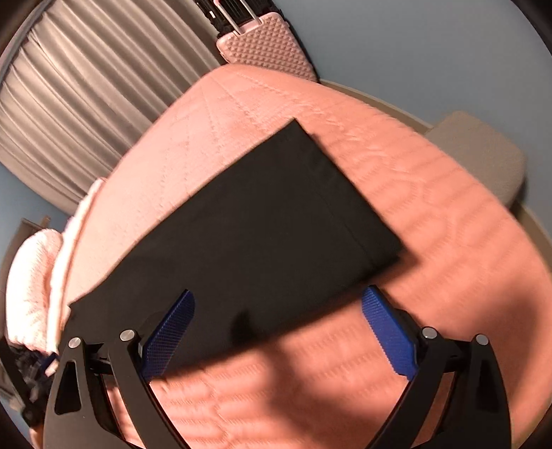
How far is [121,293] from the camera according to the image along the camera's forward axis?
0.717 feet

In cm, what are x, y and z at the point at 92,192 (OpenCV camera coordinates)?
(-117.5, -20.7, 101.1)

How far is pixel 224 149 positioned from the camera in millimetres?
267

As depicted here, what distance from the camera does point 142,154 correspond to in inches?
24.23

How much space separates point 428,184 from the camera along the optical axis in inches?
4.50

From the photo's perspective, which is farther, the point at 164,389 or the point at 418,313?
the point at 164,389

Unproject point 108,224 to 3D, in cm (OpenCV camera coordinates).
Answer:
(-42.4, -0.1, 43.4)

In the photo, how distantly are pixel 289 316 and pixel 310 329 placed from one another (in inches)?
0.56

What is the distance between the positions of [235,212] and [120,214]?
390 mm

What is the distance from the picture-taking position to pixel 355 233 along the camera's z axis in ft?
0.386

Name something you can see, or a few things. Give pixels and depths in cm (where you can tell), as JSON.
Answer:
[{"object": "grey stool", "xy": [490, 156]}, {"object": "pants", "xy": [249, 236], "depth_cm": 15.5}]

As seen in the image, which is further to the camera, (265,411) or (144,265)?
(144,265)

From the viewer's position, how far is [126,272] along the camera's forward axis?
235mm

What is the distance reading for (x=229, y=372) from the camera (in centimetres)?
11.6

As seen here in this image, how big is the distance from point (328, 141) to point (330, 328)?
150 millimetres

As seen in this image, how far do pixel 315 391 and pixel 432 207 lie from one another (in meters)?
0.124

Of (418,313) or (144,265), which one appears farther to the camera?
(144,265)

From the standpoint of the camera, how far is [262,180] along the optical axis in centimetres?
18.2
